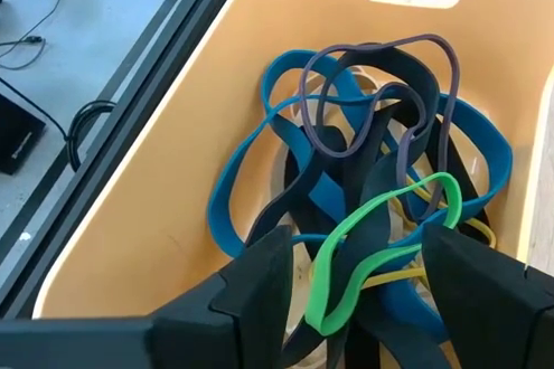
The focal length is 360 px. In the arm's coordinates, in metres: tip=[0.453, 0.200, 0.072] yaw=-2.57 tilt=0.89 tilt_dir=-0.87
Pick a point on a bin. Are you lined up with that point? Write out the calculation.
Bin: at (141, 252)
Where the gripper would land if lowered vertically: (360, 256)
Error right in the picture ≈ -0.084 m
Error up in the picture ≈ 0.006 m
Picture right, in the arm's axes = (cos(yaw), sin(yaw)) = (cos(-2.57), sin(-2.57)) = (-0.841, -0.541)
Picture up, in the arm's axes = (-sin(yaw), cos(yaw)) = (0.541, -0.841)
Move = error right × picture right + error up × picture up = -0.084 × (-0.841, -0.541) + 0.006 × (0.541, -0.841) = (0.074, 0.040) m
Goal = tip + move = (0.453, 0.200) + (0.074, 0.040) = (0.527, 0.240) m
Length of the move = √(0.074² + 0.040²) = 0.084 m
Lined up (within 0.02 m)? 0.084 ≥ 0.02, so no
